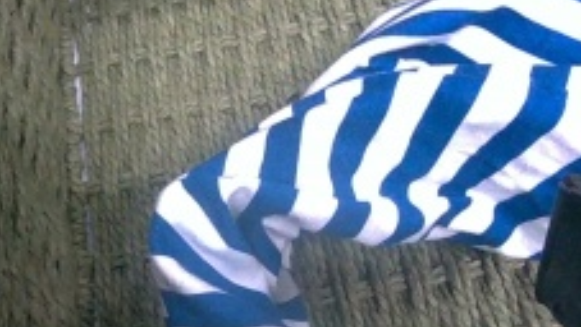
How far is pixel (103, 162) from where the picture was taken in mm? Leave out the unit.
Answer:
204
Give me the direct distance from the cloth located at (436, 146) to pixel (190, 90). [mm] Leave out the unit.
Answer:
106
Does the cloth located at (436, 146) fall at a range of less than 80 millimetres from the camera? (Y/N)
Answer:
N
